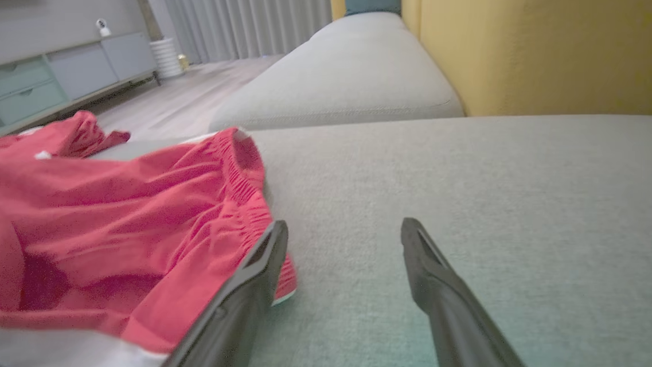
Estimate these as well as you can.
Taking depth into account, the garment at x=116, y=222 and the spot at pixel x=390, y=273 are 175 mm apart.
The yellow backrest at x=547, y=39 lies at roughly 399 mm from the camera.
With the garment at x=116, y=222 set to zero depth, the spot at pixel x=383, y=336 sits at -47 mm.
